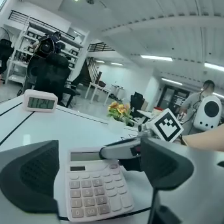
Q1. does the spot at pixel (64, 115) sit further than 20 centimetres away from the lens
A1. yes

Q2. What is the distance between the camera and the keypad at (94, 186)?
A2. 17.6 centimetres

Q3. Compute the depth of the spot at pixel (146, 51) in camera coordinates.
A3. 355.7 centimetres

